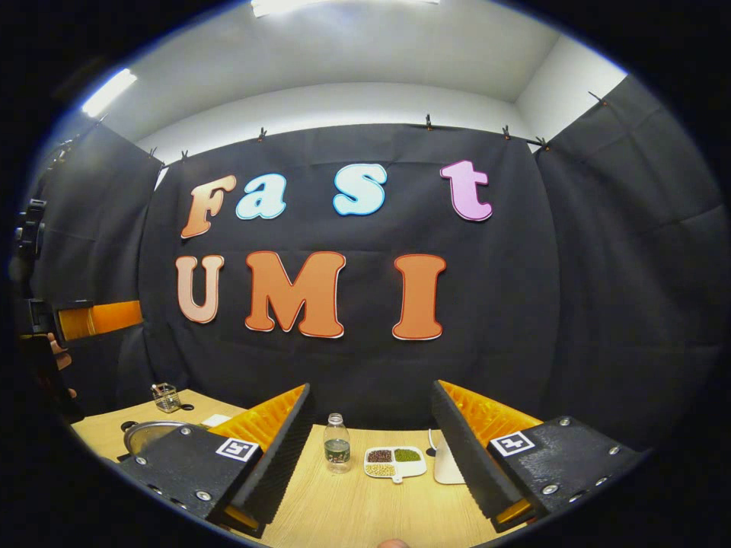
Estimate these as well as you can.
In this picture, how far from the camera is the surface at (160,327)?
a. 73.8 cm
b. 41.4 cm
a
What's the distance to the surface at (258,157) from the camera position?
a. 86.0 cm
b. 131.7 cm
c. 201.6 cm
a
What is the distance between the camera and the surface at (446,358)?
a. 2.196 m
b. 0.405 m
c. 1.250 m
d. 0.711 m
d
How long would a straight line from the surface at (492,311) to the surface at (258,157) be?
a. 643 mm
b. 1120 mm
b
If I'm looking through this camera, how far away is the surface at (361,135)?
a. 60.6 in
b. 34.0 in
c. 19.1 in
b
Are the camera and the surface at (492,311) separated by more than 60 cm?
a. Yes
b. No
a
